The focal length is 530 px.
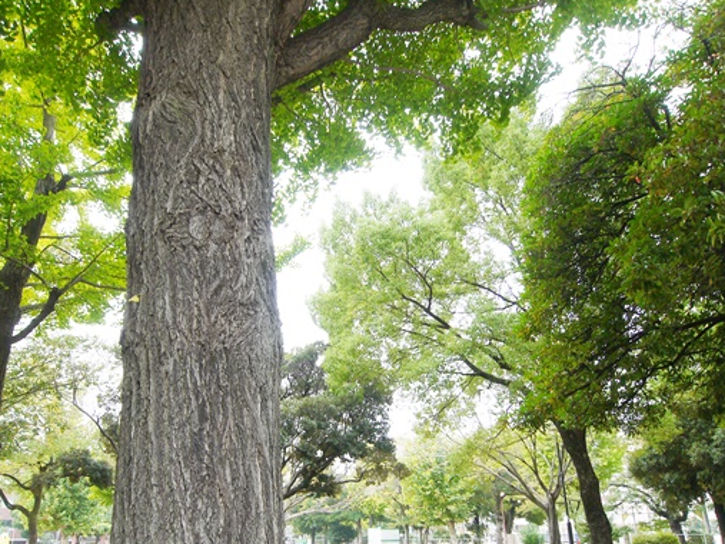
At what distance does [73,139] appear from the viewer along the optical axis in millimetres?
7505

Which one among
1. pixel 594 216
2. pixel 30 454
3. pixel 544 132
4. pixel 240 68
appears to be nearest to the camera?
pixel 240 68

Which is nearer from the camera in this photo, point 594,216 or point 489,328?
point 594,216

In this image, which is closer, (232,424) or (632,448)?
(232,424)

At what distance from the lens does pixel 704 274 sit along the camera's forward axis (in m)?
5.45

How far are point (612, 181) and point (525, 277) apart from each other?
1849mm

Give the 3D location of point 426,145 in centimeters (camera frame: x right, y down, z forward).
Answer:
(68, -135, 566)

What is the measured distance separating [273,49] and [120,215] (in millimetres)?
5605

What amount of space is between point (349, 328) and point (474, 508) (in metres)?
23.8

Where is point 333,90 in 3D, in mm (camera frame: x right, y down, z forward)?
(-269, -1678, 4891)

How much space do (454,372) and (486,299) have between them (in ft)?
6.18

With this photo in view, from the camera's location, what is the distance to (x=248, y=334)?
2.00 m

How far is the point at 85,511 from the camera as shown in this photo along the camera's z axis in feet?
86.6

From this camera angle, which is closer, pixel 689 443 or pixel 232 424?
pixel 232 424

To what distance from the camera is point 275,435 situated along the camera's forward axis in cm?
205

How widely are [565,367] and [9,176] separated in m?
7.44

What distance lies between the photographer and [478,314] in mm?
11644

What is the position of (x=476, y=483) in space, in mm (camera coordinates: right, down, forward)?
(6688, 12382, 31357)

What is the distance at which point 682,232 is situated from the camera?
5.01 m

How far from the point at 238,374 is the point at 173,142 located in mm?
1059

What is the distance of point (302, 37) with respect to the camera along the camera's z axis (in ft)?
10.6

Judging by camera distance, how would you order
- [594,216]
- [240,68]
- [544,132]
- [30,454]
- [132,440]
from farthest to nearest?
[30,454] → [544,132] → [594,216] → [240,68] → [132,440]

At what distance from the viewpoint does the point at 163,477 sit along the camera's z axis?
5.83 ft
